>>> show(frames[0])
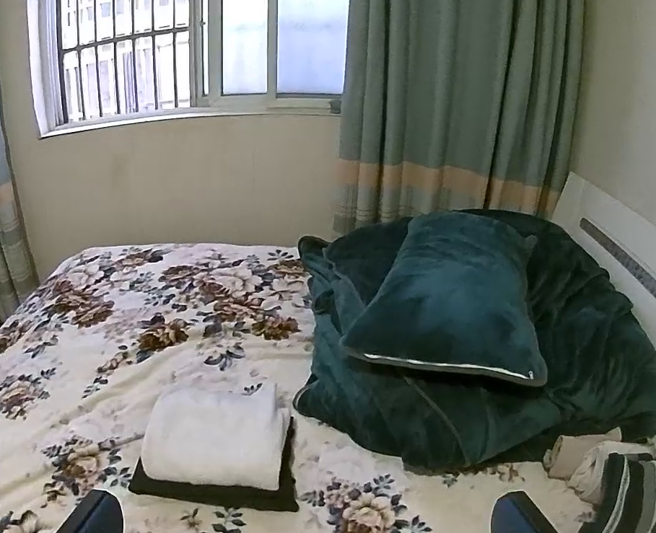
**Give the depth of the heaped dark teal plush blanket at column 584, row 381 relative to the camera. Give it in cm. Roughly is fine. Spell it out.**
seventy-seven centimetres

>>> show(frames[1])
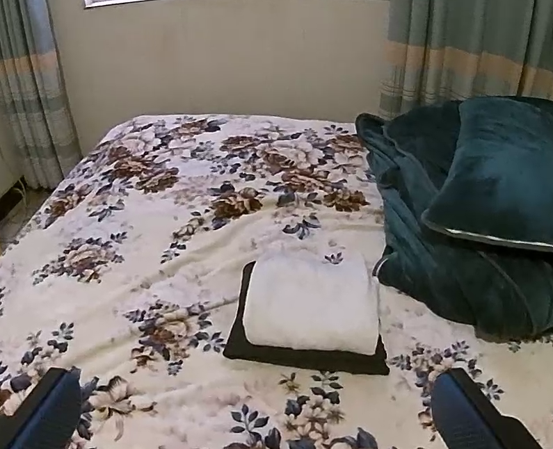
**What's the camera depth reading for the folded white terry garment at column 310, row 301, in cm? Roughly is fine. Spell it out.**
seventy-nine centimetres

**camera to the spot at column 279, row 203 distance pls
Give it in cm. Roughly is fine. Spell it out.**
one hundred fifteen centimetres

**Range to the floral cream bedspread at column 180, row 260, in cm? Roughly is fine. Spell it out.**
ninety-seven centimetres

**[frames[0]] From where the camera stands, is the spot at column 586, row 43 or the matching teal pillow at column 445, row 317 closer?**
the matching teal pillow at column 445, row 317

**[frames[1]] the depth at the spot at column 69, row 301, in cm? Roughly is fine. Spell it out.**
eighty-five centimetres

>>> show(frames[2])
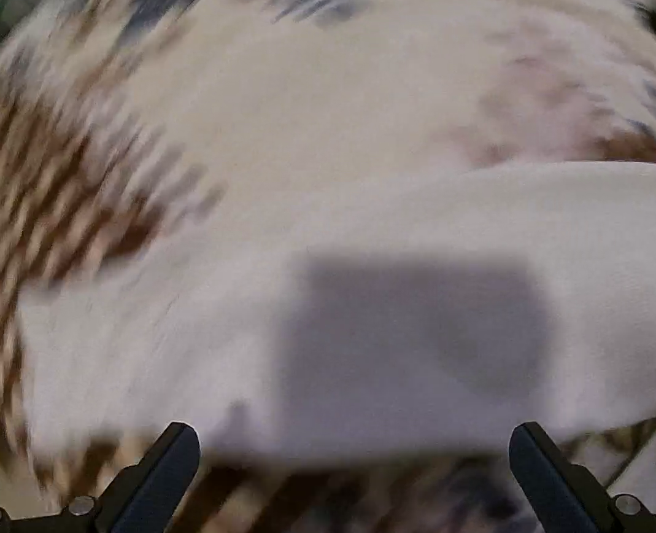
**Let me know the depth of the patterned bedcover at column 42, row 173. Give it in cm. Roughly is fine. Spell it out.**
twenty-four centimetres

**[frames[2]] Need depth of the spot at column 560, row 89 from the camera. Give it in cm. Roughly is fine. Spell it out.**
twenty-two centimetres

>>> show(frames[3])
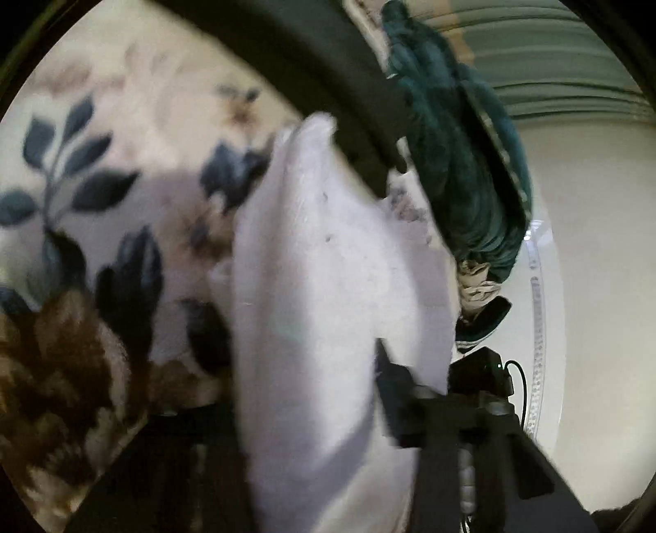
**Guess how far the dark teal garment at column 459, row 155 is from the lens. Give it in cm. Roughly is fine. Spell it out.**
forty-three centimetres

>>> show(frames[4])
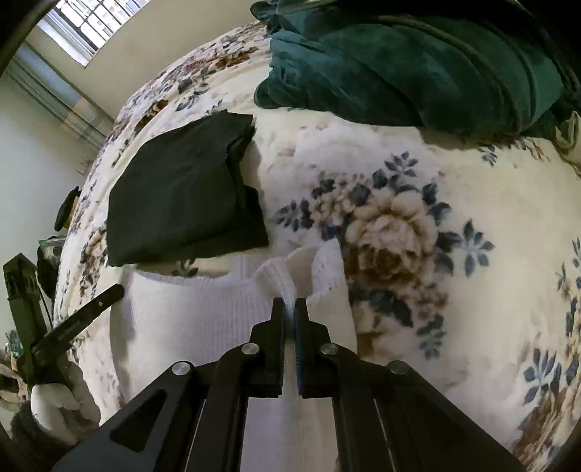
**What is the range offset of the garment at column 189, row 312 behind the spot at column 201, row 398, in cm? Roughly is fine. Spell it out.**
twelve centimetres

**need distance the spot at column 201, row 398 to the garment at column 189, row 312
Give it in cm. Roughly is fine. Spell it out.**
fourteen centimetres

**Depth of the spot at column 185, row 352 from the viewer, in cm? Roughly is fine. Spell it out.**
eighteen centimetres

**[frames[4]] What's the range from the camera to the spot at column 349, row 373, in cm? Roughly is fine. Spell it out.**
seven centimetres

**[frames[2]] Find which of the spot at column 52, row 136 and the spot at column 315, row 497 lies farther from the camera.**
the spot at column 52, row 136

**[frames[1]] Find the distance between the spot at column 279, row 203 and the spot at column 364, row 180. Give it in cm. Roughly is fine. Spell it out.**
twenty-eight centimetres

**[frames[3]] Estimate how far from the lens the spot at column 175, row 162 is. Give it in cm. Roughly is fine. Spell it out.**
twelve centimetres

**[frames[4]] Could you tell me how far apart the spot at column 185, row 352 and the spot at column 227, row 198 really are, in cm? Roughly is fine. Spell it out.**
fifteen centimetres

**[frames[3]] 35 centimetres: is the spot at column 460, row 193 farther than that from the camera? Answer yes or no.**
yes

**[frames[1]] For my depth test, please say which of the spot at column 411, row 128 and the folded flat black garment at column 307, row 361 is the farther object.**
the spot at column 411, row 128

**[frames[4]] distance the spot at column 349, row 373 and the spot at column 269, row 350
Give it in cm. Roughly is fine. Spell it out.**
four centimetres

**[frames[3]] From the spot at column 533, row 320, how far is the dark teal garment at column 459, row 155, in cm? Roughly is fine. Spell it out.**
seventy-seven centimetres

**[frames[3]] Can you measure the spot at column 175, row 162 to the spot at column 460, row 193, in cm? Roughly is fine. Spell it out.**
fifty-two centimetres

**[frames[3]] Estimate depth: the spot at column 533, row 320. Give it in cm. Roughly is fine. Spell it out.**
seventy-six centimetres

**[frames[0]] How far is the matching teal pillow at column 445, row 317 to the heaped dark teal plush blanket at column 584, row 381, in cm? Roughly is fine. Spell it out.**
thirty-two centimetres

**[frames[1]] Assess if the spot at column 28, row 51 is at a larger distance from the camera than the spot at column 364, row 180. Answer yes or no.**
yes

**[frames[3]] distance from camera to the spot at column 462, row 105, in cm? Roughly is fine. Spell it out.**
thirty-seven centimetres

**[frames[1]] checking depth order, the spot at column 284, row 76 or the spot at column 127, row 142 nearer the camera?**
the spot at column 127, row 142

